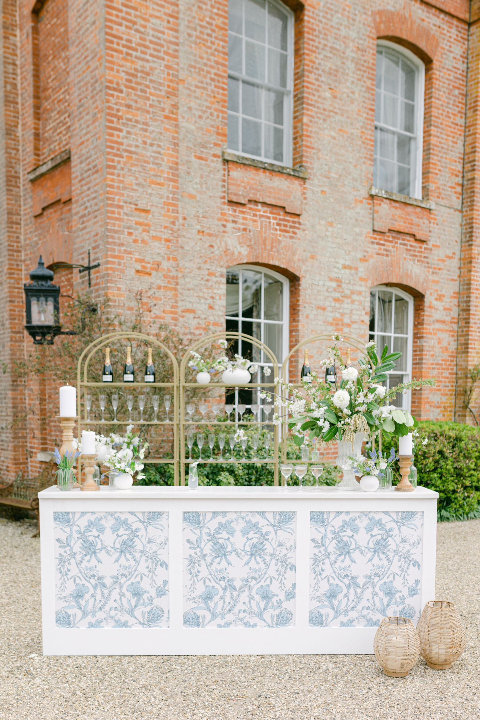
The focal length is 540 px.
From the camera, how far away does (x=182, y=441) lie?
4211 millimetres

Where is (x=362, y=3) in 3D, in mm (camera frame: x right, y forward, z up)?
(1641, 7234, 4763)

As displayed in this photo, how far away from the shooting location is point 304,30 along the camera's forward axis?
6.77m

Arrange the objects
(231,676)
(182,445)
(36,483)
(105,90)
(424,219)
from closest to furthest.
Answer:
(231,676)
(182,445)
(105,90)
(36,483)
(424,219)

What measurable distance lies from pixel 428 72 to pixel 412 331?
391cm

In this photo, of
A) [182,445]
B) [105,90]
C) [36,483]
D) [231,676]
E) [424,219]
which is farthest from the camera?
[424,219]

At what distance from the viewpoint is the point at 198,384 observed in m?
4.55

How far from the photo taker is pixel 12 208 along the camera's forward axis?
7266 millimetres

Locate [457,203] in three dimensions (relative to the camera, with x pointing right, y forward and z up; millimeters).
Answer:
(3417, 8516, 2469)

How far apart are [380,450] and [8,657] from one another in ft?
8.63

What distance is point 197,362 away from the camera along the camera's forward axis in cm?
461

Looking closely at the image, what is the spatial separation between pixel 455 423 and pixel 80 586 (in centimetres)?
562

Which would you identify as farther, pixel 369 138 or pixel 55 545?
pixel 369 138

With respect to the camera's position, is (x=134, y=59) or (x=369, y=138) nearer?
(x=134, y=59)

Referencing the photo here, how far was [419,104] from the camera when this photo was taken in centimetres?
824

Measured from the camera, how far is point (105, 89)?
5457mm

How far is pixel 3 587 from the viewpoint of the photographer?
4.41m

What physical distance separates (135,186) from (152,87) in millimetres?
1064

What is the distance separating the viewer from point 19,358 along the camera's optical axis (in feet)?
23.9

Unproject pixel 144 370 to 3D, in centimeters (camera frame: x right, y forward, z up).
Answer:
(-97, 550, -11)

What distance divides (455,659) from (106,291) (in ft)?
14.0

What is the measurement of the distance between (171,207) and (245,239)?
962mm
